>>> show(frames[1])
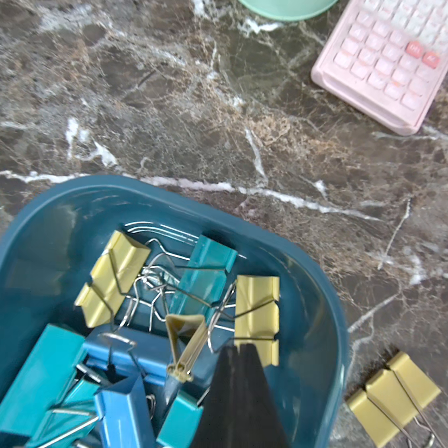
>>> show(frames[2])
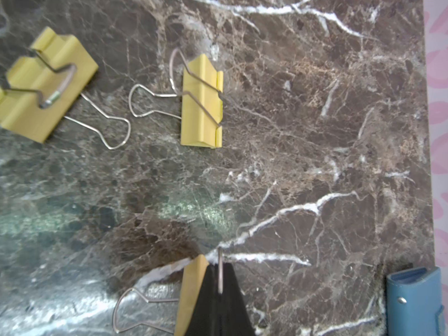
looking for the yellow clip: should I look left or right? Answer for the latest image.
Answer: left
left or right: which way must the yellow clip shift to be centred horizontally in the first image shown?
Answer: right
